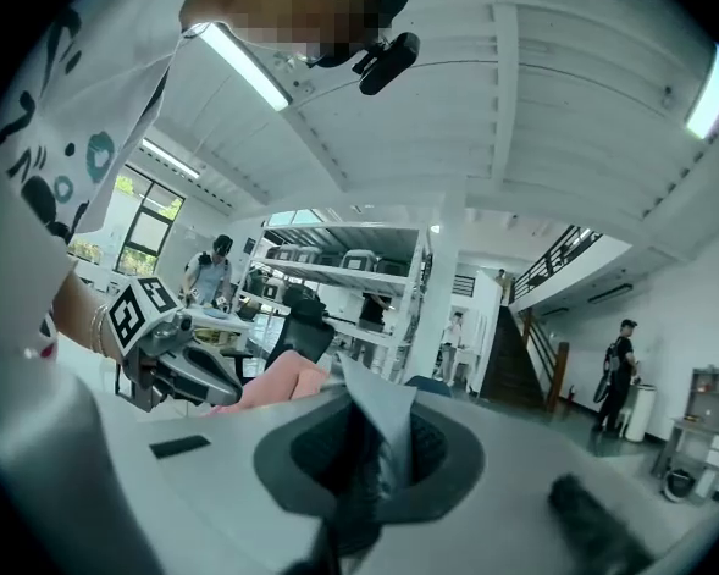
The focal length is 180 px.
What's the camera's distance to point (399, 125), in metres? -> 1.41
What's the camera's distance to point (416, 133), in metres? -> 1.44
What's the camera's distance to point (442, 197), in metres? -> 1.84
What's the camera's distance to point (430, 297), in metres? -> 1.52
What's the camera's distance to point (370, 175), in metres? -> 2.23
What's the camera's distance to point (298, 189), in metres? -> 2.96
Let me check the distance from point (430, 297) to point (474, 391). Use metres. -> 2.56
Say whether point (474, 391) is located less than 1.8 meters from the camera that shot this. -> No.
